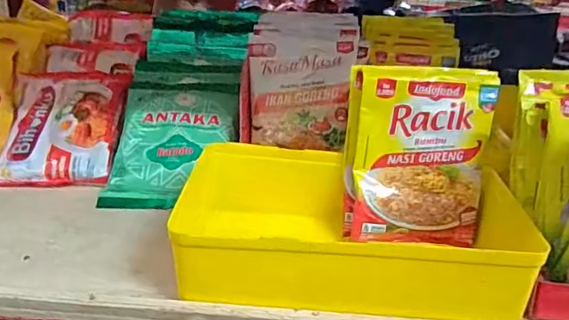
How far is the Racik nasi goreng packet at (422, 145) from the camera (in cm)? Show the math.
Opposite edges: (421, 66), (421, 242)
Physical span ≈ 13.1 cm
Span in the image = 242 - 66 = 176 px
Focal length ≈ 490 px
Depth = focal length · physical span / span in the image = 490 · 13.1 / 176 = 36.5 cm
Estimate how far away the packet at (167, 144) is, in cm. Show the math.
Opposite edges: (96, 207), (237, 85)
Physical span ≈ 17.3 cm
Span in the image = √((237 - 96)² + (207 - 85)²) = 186 px
Depth = focal length · physical span / span in the image = 490 · 17.3 / 186 = 45.6 cm
